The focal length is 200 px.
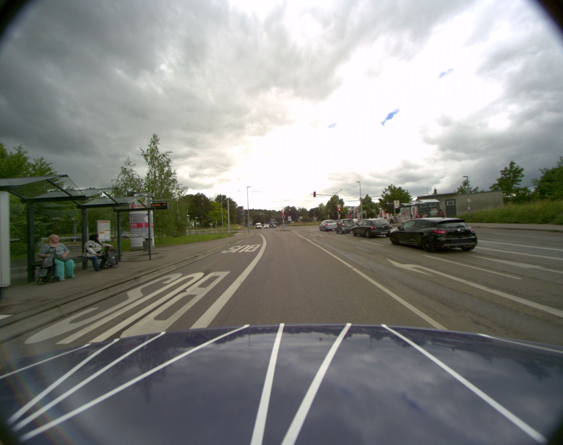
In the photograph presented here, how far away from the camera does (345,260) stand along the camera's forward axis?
26.9 ft

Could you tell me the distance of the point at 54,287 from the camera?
546 cm

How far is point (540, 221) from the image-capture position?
1434 cm

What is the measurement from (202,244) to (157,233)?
13.5 feet

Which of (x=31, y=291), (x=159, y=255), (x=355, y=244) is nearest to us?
(x=31, y=291)

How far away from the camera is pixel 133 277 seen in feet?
20.7

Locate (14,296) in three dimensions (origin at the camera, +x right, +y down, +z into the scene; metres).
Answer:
(-6.70, 1.78, 4.93)

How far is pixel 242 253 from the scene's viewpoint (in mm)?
11588

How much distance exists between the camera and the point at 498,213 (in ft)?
60.7

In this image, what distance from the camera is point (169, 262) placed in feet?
29.1

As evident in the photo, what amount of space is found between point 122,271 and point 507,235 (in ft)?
66.7

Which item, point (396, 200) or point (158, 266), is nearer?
point (158, 266)

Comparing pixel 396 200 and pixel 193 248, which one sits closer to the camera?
pixel 193 248

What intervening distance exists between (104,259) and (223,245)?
8.52 m

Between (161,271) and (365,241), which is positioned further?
(365,241)

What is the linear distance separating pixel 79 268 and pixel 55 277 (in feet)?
5.14

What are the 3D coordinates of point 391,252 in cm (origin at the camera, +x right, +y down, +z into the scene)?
(527, 132, 955)

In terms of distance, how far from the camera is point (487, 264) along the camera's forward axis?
644 cm

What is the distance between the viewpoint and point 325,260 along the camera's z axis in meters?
8.42

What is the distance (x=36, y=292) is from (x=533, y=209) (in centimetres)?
2873

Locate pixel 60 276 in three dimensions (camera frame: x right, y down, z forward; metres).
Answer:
(-6.35, 1.48, 5.66)

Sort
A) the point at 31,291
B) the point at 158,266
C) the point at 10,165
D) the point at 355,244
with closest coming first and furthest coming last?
1. the point at 31,291
2. the point at 158,266
3. the point at 355,244
4. the point at 10,165

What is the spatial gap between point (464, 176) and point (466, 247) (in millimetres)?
19718
